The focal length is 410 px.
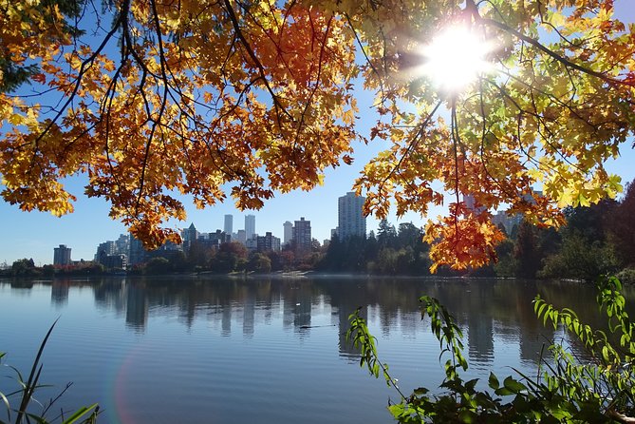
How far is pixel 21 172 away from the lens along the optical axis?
4355 mm

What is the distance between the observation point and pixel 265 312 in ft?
88.1

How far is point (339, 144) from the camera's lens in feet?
15.8

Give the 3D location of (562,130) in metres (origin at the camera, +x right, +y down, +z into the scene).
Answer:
(2.12, -0.70, 3.52)

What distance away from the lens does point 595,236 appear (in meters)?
46.1

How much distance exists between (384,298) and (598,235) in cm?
2964

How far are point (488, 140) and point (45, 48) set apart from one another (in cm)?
462

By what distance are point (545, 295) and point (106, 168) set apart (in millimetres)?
32098

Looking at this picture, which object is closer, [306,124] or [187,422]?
[306,124]

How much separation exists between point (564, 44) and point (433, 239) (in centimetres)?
232

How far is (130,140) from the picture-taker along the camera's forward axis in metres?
5.05

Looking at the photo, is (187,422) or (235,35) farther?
(187,422)

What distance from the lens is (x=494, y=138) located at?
3705 mm

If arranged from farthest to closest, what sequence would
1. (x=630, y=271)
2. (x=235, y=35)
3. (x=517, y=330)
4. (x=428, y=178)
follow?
(x=630, y=271)
(x=517, y=330)
(x=428, y=178)
(x=235, y=35)

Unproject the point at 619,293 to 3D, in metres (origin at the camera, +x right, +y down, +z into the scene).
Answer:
(2.18, 0.59, 2.94)

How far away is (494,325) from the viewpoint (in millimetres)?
18844

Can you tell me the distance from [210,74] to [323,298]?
107 ft

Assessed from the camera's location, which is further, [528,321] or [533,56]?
[528,321]

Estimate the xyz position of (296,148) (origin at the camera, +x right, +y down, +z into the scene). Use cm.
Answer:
(-21, -64, 411)

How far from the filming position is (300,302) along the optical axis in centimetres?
3247

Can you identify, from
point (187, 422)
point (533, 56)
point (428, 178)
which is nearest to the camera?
point (533, 56)

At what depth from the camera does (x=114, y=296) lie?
138ft

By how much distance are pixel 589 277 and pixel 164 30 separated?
43847mm
